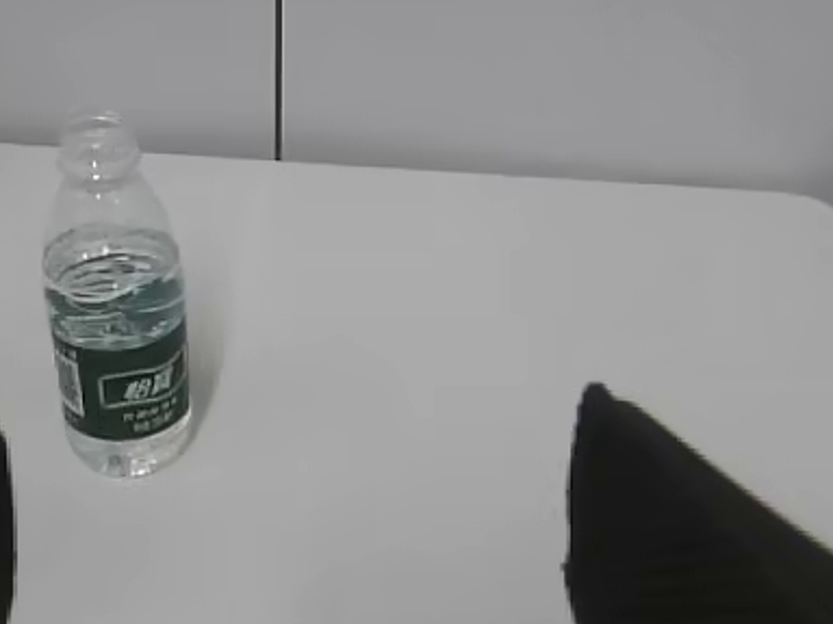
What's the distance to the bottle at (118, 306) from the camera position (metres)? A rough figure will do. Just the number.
0.45
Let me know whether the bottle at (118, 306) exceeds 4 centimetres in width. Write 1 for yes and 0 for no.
1
